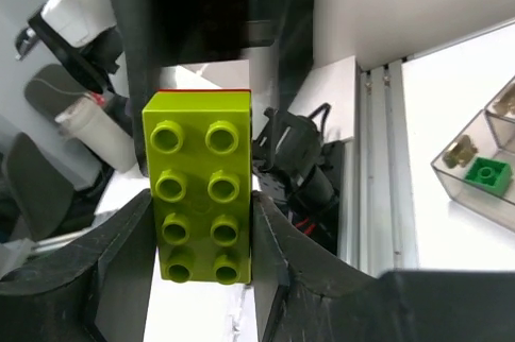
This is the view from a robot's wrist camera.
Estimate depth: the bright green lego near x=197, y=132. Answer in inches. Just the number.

4.8

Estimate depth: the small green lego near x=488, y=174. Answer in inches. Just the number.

16.8

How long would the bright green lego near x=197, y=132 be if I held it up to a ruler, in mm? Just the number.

64

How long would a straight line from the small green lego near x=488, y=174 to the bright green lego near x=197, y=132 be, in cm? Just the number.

41.7

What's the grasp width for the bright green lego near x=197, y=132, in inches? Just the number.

1.2

